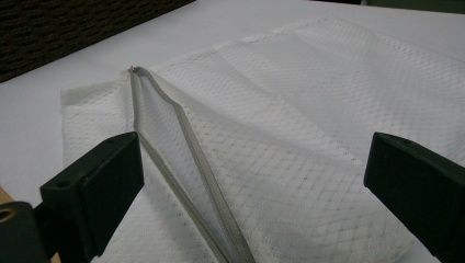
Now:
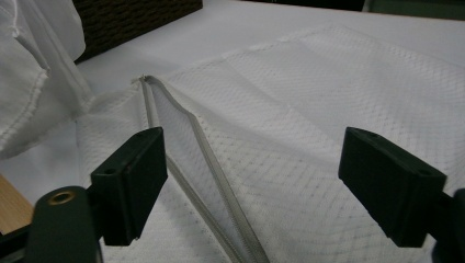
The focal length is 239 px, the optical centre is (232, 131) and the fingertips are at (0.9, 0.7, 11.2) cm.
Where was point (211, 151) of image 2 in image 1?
[196, 142]
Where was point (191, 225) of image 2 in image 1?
[174, 217]
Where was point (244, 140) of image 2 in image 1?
[231, 131]
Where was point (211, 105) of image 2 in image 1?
[200, 97]
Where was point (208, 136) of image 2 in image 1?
[194, 126]
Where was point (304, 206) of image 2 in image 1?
[290, 198]
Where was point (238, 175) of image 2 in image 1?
[223, 167]
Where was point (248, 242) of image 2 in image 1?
[231, 235]
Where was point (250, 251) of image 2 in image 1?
[233, 244]
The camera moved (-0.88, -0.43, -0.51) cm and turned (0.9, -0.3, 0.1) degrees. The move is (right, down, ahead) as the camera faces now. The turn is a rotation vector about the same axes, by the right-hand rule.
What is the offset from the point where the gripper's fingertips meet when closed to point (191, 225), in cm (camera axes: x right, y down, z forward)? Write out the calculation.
Match in image 1: (174, 217)
Lens distortion: small
Without the rotation = (174, 217) rotated by (-0.9, 0.3, -0.1) degrees = (175, 221)
Disparity in x = 175 - 191 = -16 px
Pixels from centre = 175 - 232 = -57 px
Depth = (focal length * move right - pixels from centre * move ahead) / disparity = (239 * (-0.88) - (-57) * (-0.51)) / (-16) = (-210.32 - 29.07) / (-16) = -239.39 / (-16) = 15.0 cm
Right of the camera = (x - centre x) * depth / focal length = (191 - 232) * 15.0 / 239 = -2.6 cm
Down from the camera = (y - centre y) * depth / focal length = (225 - 131) * 15.0 / 239 = 5.9 cm
Offset = (right, down, depth) - fingertips = (-2.6, 5.9, 15.0) - (0.9, 0.7, 11.2) = (-3.5, 5.2, 3.8) cm
Between the fingers? no
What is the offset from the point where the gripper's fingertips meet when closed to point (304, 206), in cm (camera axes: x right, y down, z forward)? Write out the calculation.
Match in image 1: (290, 198)
Lens distortion: small
Without the rotation = (290, 198) rotated by (-0.9, 0.3, -0.1) degrees = (292, 202)
Disparity in x = 292 - 304 = -12 px
Pixels from centre = 292 - 232 = 60 px
Depth = (focal length * move right - pixels from centre * move ahead) / disparity = (239 * (-0.88) - 60 * (-0.51)) / (-12) = (-210.32 - (-30.6)) / (-12) = -179.72 / (-12) = 15.0 cm
Right of the camera = (x - centre x) * depth / focal length = (304 - 232) * 15.0 / 239 = 4.5 cm
Down from the camera = (y - centre y) * depth / focal length = (206 - 131) * 15.0 / 239 = 4.7 cm
Offset = (right, down, depth) - fingertips = (4.5, 4.7, 15.0) - (0.9, 0.7, 11.2) = (3.6, 4.0, 3.8) cm
Between the fingers? no
